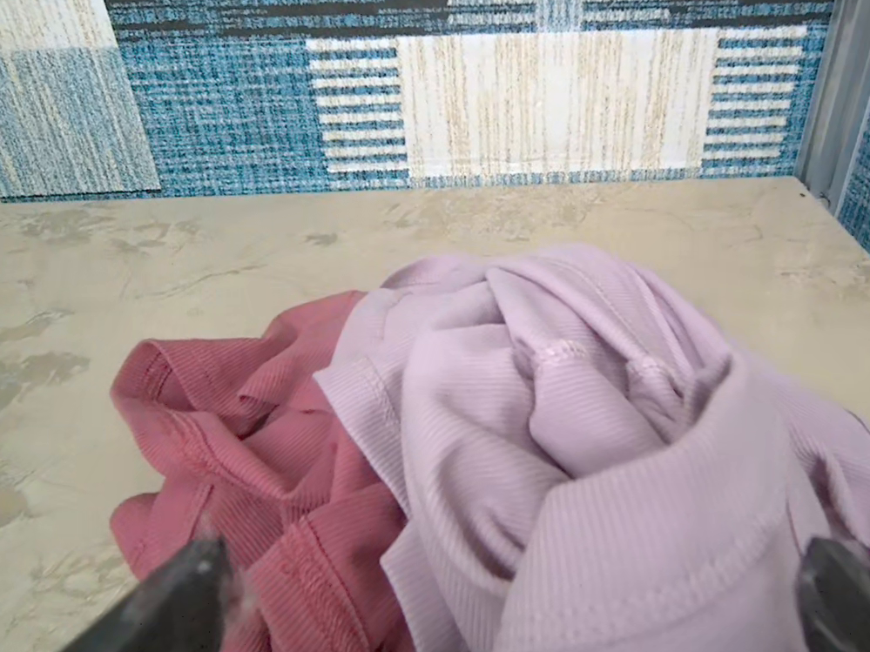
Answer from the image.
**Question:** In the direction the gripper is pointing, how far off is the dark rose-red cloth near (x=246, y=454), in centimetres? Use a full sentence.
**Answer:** The axial distance from the jaws to the dark rose-red cloth near (x=246, y=454) is 8.5 cm.

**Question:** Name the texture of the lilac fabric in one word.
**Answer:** Ribbed

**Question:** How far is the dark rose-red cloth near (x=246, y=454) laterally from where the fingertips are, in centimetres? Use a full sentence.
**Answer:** Relative to the jaws, the side-to-side position of the dark rose-red cloth near (x=246, y=454) is 8.7 cm to the left.

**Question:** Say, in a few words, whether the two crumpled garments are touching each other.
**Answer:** Yes, they are touching.

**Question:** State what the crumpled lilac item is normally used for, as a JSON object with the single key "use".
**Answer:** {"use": "wearing as clothing"}

